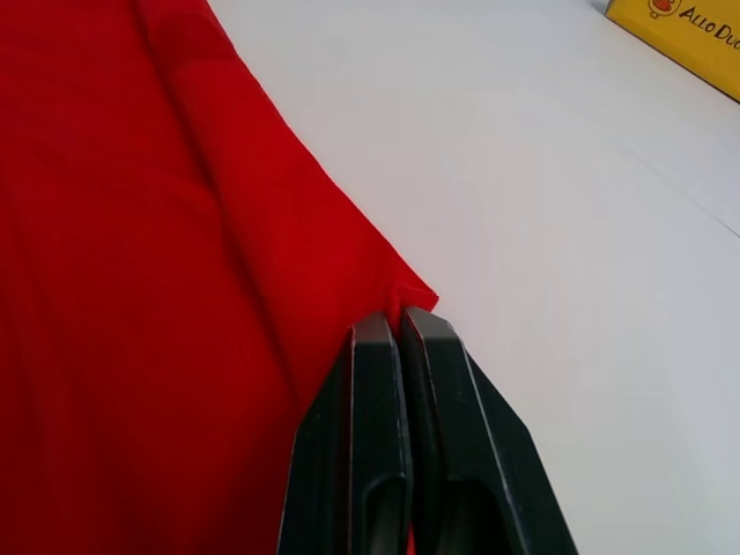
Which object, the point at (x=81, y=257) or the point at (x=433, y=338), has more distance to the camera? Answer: the point at (x=81, y=257)
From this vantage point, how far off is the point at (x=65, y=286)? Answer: 113 mm
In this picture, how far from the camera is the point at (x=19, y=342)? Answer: 104 mm
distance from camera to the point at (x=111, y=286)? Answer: 116 mm
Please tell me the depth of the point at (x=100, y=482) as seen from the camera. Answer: 89 mm
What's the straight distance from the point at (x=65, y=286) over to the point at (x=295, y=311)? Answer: 60 mm
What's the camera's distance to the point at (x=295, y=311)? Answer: 109 mm
